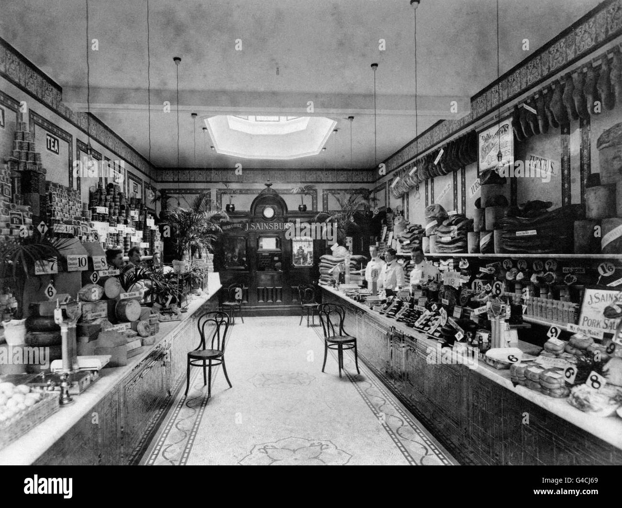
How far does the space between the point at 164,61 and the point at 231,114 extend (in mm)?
1387

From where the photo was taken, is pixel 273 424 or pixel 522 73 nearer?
pixel 273 424

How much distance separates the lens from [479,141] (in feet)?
18.0

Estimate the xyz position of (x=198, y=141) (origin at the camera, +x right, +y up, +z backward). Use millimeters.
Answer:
(-2281, 2267, -7973)

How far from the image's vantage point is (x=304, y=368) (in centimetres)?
563

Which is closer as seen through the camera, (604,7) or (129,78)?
(604,7)

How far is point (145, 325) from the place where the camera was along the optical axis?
3.49 m

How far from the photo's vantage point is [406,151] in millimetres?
8352

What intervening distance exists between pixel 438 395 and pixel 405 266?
14.3 feet

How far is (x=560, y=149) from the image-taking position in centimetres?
402

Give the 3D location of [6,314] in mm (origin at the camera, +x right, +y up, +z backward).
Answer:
(-2534, -502, -3281)

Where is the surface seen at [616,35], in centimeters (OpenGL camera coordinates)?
(252, 181, -326)

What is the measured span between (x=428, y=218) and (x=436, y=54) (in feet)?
8.29

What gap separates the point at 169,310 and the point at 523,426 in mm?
3947

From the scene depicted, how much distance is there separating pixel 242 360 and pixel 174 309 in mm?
1671

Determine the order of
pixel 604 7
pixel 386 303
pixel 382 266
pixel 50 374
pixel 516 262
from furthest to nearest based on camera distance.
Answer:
1. pixel 382 266
2. pixel 386 303
3. pixel 516 262
4. pixel 604 7
5. pixel 50 374

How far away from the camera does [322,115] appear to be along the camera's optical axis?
5.93m

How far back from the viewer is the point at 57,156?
5191 mm

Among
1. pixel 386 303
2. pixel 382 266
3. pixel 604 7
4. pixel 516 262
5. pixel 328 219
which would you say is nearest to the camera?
pixel 604 7

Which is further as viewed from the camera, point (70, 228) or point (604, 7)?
point (70, 228)

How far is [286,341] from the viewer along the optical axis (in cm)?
733

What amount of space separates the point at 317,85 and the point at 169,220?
459 centimetres

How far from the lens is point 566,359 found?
2.42 metres
